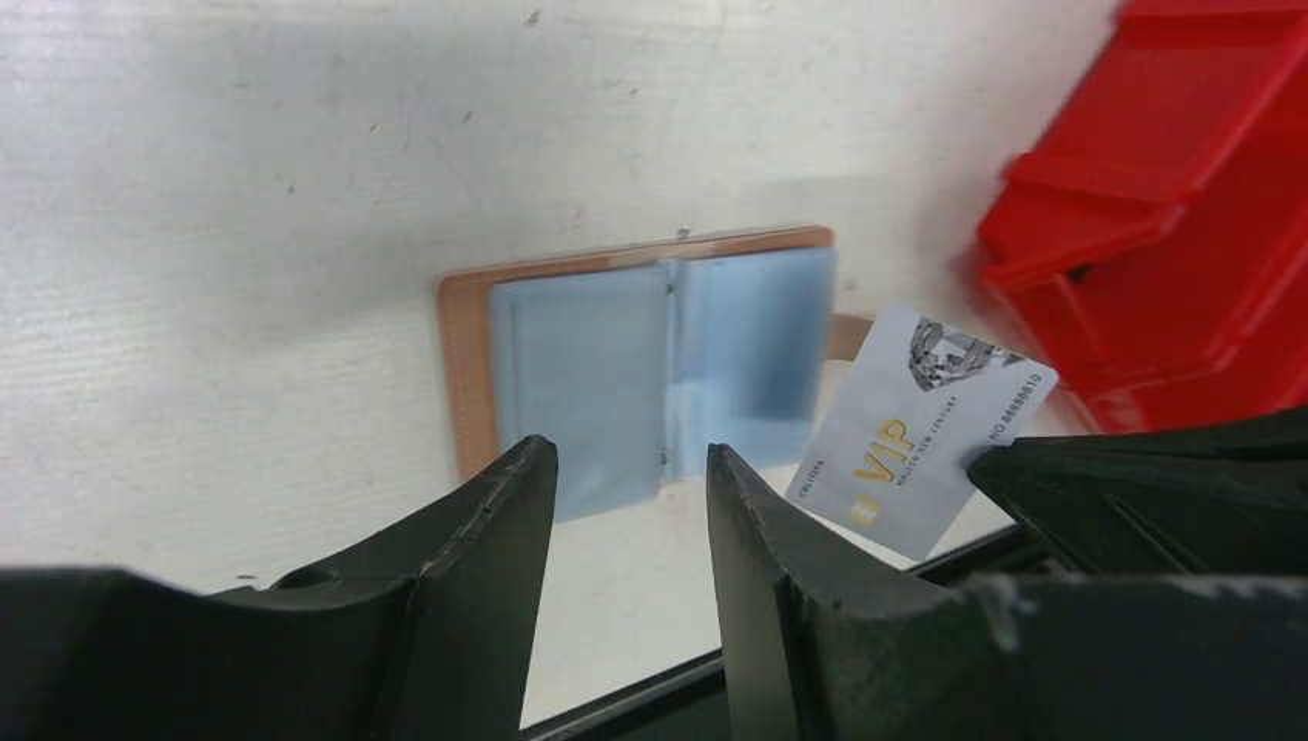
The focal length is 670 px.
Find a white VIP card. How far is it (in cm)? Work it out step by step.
Location: (941, 394)
Endpoints: (868, 536), (972, 338)
Apparent size = √((972 − 868)² + (536 − 338)²) = 224 px
Real size ≈ 7.4 cm
Distance = focal length × real size / apparent size = 670 × 7.4 / 224 = 22.1 cm
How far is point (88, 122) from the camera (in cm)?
15.4
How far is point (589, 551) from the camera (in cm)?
28.3
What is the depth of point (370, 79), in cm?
17.8
